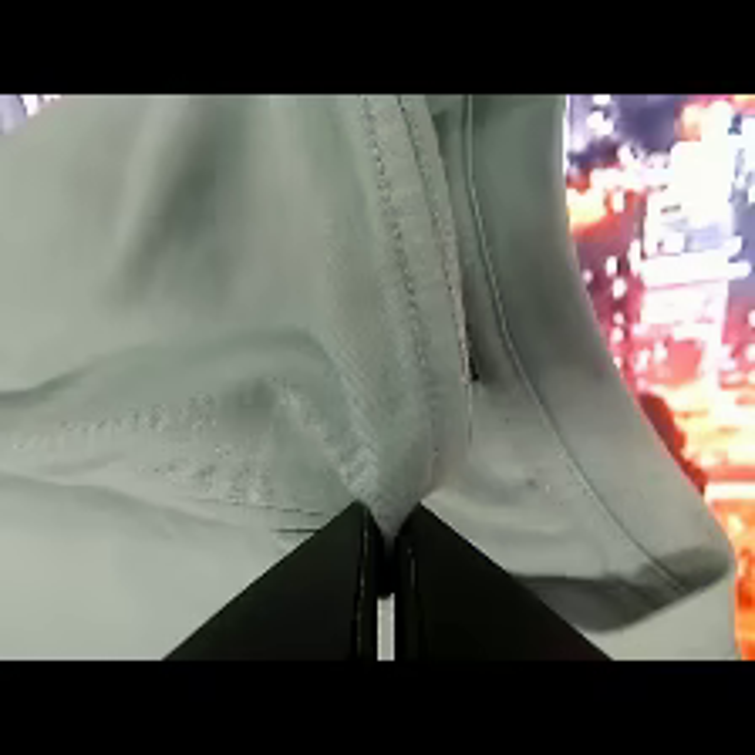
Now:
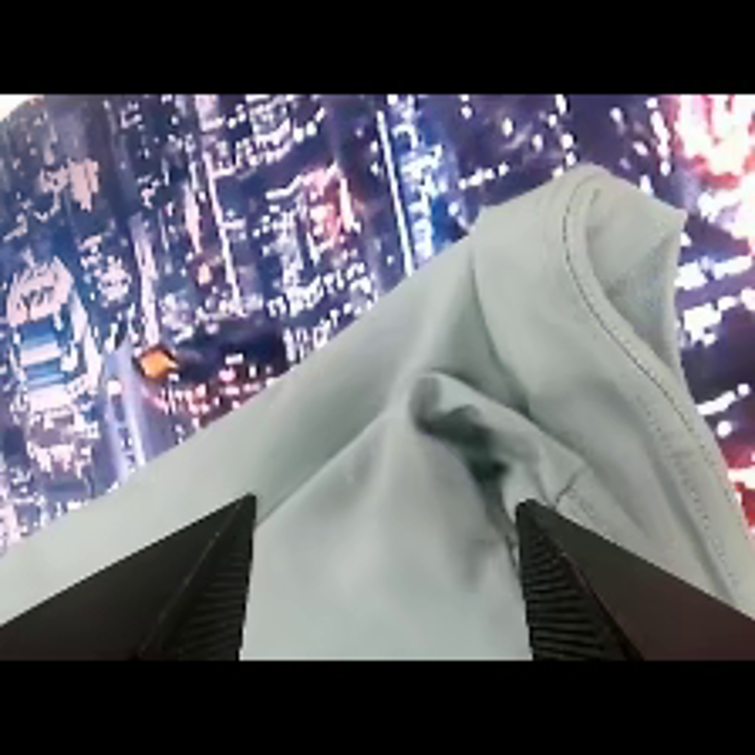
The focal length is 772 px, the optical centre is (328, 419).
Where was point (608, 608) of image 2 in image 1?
on the gripper
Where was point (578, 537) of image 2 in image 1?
on the gripper
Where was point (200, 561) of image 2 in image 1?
on the gripper
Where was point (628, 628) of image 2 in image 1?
on the gripper
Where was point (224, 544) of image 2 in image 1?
on the gripper
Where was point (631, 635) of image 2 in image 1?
on the gripper
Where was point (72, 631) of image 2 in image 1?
on the gripper
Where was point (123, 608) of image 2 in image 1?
on the gripper
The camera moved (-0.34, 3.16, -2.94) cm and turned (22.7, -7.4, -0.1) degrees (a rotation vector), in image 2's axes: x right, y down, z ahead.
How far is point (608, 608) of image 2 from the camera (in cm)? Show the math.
Same point in image 1: it moves with the camera, so can't triangulate
Estimated depth ≈ 12.5 cm
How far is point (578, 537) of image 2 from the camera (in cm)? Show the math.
Same point in image 1: it moves with the camera, so can't triangulate
Estimated depth ≈ 14.8 cm
